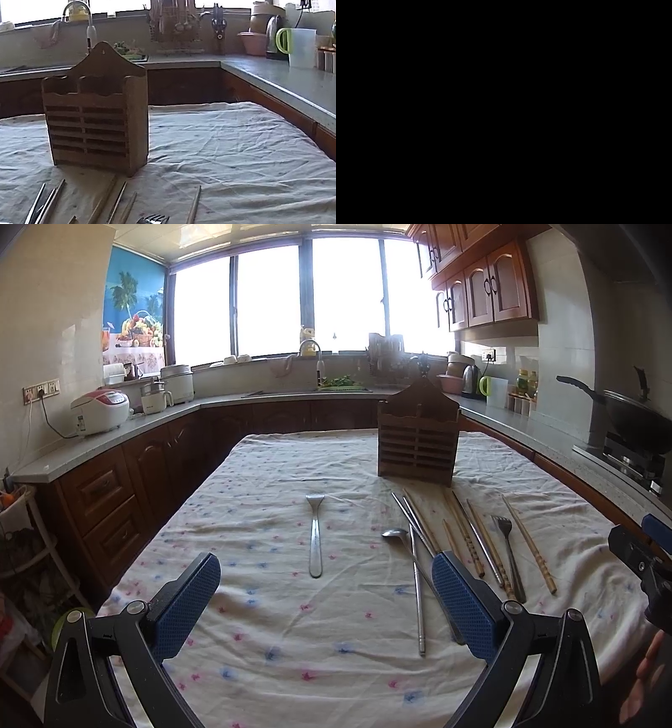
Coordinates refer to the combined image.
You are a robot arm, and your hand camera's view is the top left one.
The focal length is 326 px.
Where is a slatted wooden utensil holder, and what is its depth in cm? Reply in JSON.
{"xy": [97, 121], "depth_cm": 44.8}
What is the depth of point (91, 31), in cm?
182.6
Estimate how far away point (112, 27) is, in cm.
191.3
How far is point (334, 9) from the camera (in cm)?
118.1
